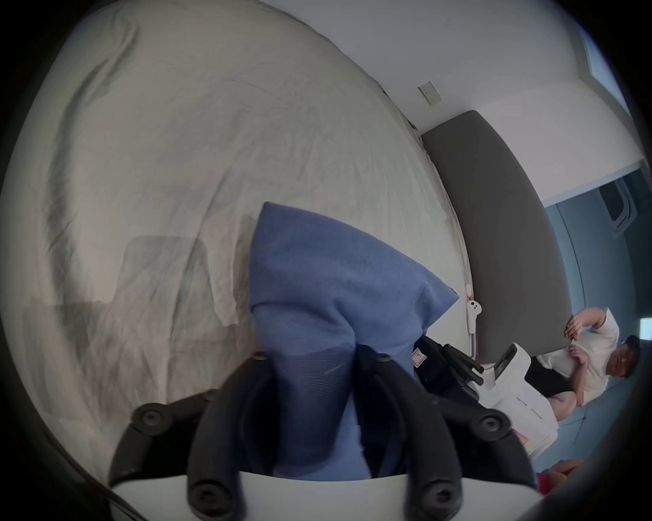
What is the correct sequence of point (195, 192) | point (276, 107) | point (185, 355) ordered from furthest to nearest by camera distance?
point (276, 107) > point (195, 192) > point (185, 355)

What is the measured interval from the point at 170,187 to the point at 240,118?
0.293ft

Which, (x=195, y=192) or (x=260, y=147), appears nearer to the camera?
(x=195, y=192)

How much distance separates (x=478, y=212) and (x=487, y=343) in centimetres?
62.5

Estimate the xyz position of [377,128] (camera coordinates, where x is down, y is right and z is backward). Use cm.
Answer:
(-30.6, 11.7, -36.6)

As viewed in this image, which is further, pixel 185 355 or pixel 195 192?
pixel 195 192

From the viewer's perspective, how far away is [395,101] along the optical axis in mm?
932

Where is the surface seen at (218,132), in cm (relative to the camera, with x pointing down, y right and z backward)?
(-9.5, -7.9, -10.7)

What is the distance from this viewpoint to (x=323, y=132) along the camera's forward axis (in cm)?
20.1

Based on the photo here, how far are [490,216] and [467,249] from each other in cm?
21.1

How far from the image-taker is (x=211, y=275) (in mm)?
93

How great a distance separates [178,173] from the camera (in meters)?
0.09

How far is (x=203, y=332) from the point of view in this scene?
0.08 metres

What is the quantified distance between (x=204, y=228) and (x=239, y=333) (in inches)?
2.45

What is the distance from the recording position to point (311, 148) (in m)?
0.17

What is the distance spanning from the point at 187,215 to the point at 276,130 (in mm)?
117

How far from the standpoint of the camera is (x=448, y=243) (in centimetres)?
54.0

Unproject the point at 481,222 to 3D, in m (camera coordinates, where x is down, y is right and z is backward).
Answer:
(-0.195, 0.761, -0.742)

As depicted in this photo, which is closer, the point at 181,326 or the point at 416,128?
the point at 181,326

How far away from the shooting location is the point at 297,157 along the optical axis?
15.8 cm

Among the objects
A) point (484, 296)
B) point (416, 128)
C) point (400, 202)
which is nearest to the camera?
point (400, 202)

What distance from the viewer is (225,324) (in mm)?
93

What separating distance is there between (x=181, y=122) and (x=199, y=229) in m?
0.09
